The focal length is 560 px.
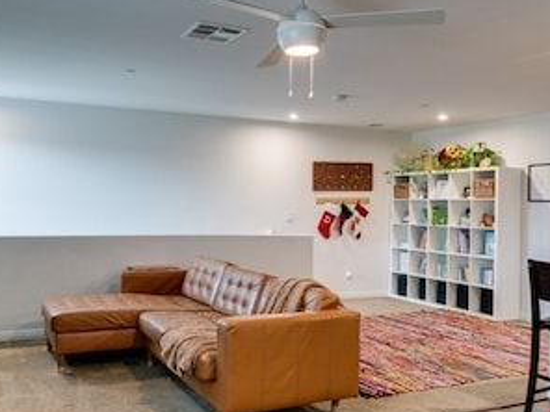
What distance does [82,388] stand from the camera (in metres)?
3.92

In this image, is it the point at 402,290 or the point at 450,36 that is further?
the point at 402,290

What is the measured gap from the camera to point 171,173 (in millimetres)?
7154

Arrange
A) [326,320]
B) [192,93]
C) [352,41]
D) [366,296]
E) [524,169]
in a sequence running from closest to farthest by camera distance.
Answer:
[326,320], [352,41], [192,93], [524,169], [366,296]

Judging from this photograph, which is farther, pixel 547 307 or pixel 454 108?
pixel 454 108

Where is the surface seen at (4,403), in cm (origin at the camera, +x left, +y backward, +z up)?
(179, -354, -131)

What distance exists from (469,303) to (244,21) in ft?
17.2

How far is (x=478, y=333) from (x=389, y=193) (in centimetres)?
299

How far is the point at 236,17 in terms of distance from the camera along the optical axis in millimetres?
3539

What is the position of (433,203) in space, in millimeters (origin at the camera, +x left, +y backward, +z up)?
(-2203, -8139, 36)

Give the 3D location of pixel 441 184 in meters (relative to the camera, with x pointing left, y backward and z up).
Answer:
(-2.25, -7.95, 0.29)

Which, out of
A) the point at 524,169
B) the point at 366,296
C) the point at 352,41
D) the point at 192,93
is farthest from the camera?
the point at 366,296

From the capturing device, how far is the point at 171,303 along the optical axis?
4886mm

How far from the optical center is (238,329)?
10.5 feet

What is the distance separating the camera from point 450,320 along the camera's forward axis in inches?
269

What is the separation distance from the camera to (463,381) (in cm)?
446

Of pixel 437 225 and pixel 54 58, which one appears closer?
pixel 54 58

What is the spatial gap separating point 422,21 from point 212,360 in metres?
2.17

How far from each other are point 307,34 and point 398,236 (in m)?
6.21

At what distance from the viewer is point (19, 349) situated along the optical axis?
4856mm

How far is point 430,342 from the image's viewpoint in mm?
5703

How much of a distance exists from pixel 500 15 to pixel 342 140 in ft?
15.8

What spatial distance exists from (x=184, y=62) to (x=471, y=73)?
248cm
